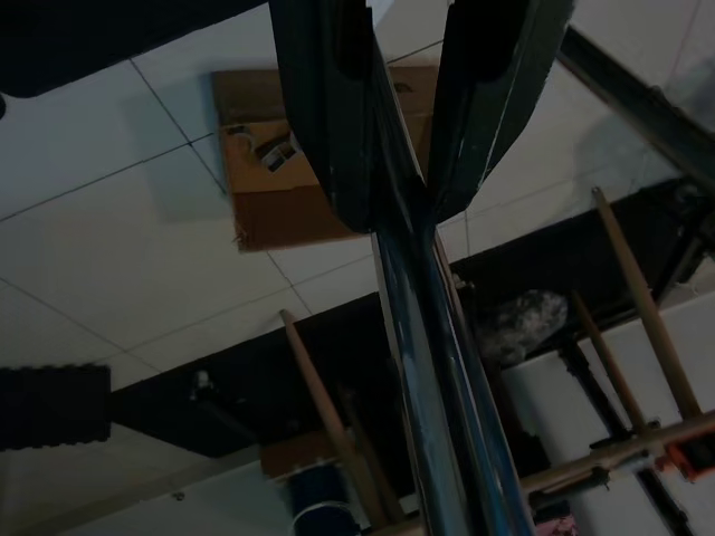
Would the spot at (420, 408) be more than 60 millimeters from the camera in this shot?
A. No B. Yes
B.

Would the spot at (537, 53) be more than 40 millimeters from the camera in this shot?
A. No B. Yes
B.

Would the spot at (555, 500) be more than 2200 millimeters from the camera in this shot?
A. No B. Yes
A.

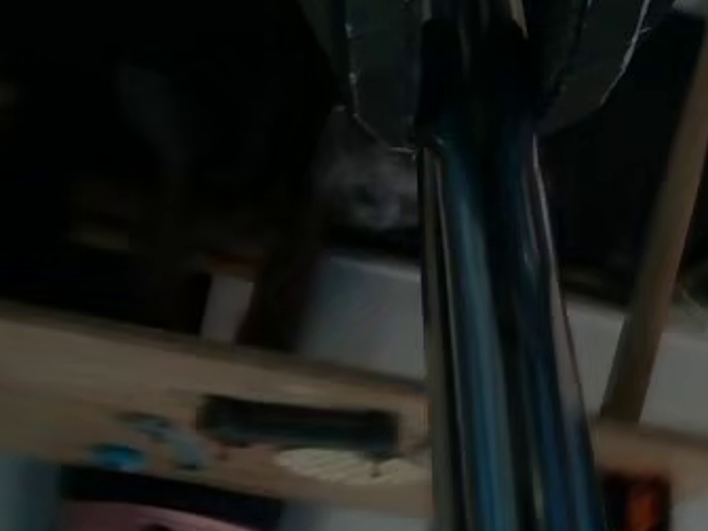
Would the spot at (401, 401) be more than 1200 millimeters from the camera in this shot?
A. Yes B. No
B.

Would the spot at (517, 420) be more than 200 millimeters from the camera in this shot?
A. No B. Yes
A.

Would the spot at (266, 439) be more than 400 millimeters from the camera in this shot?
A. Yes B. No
A.

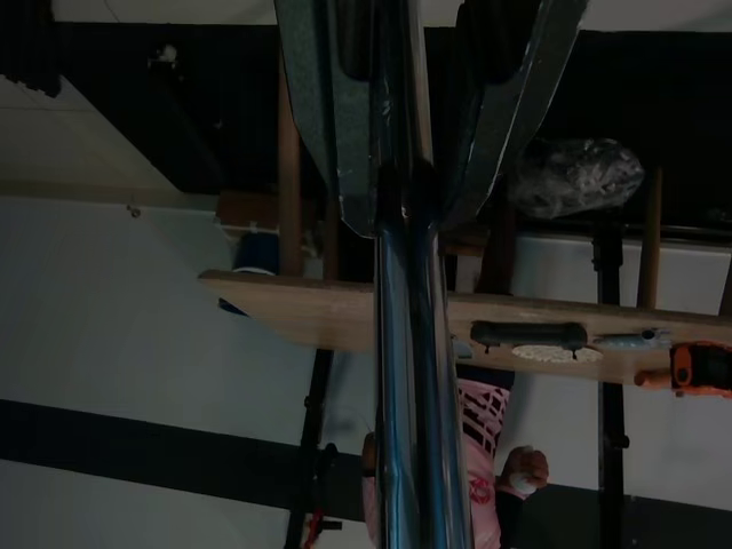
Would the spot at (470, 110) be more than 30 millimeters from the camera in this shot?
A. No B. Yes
B.

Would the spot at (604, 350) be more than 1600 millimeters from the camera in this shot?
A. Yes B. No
B.

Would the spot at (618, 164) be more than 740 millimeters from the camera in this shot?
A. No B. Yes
B.

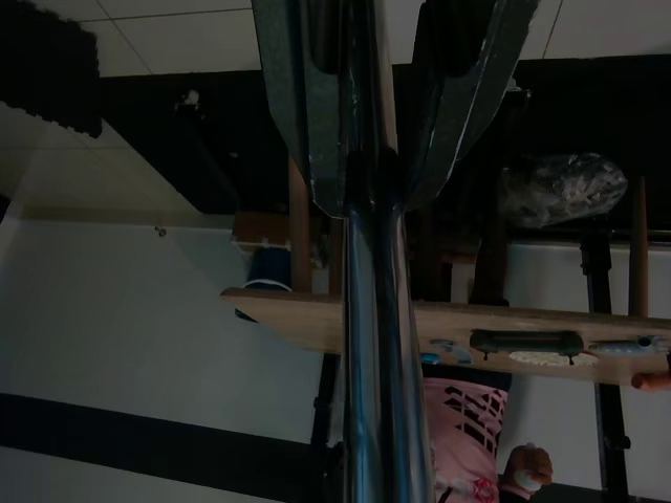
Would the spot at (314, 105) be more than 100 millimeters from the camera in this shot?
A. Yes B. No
B.

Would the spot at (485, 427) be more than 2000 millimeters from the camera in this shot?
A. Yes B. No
B.

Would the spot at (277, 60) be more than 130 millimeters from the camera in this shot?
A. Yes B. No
B.

